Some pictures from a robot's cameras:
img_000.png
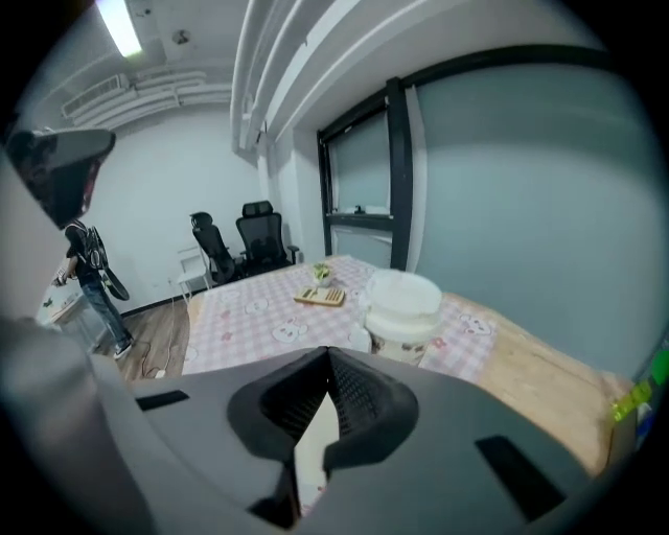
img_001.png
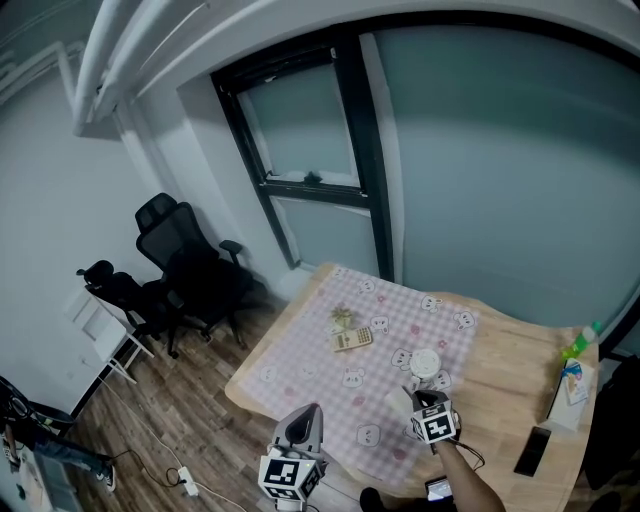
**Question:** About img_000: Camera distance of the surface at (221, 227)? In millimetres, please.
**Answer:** 1897

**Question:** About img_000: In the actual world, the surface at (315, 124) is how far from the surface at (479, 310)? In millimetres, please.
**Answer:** 1702

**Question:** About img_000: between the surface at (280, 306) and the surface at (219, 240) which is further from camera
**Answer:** surface at (219, 240)

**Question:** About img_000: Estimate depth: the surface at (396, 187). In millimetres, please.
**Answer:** 813

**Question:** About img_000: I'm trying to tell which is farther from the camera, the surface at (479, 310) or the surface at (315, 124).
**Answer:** surface at (315, 124)

